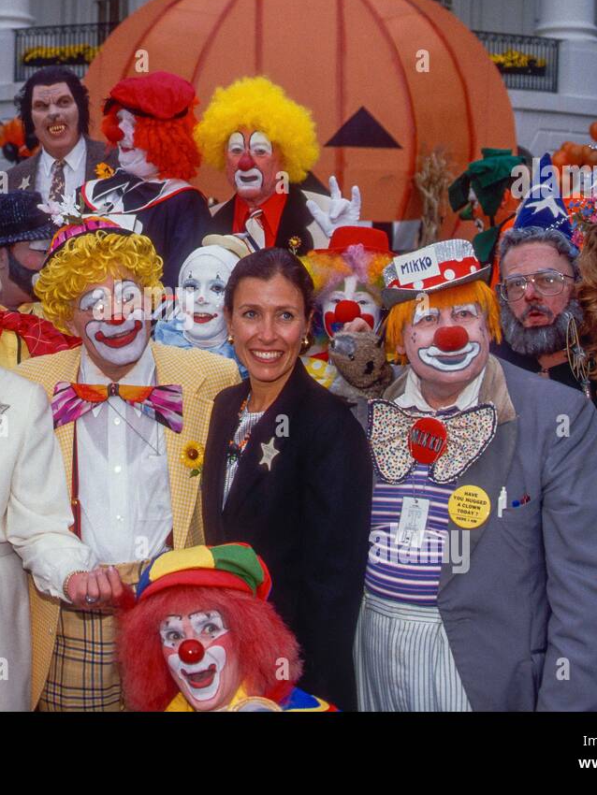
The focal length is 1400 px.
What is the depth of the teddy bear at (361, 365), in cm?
467.6
